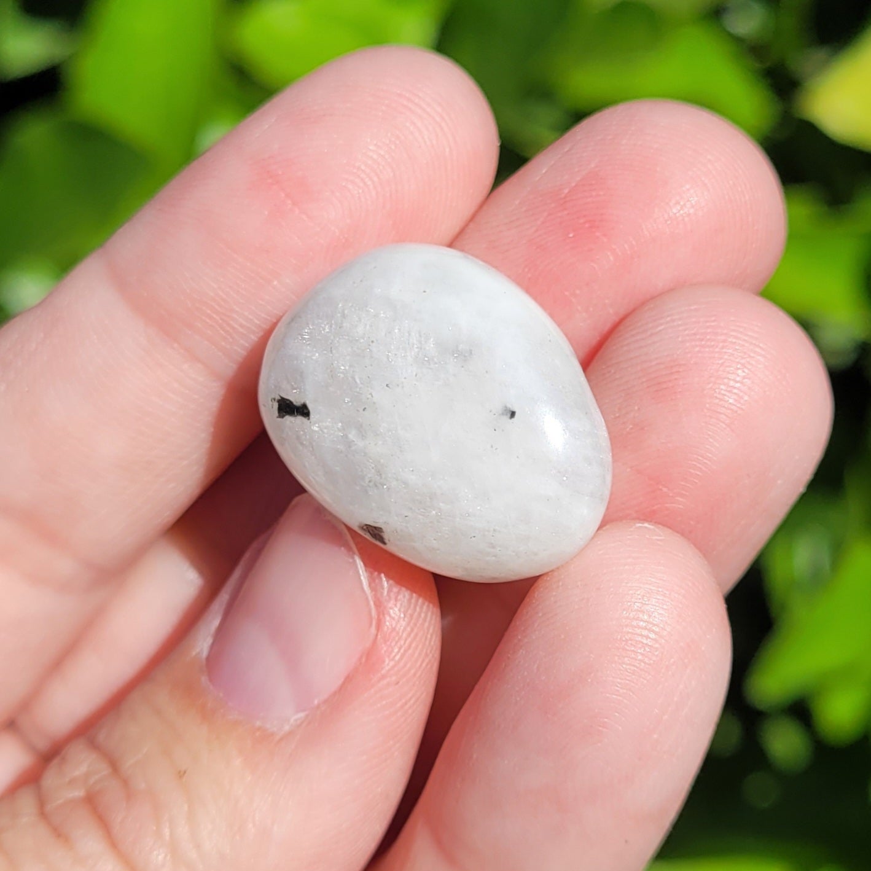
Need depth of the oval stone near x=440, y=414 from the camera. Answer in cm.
Depth: 9.6 cm.

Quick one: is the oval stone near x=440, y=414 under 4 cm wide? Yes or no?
Yes.

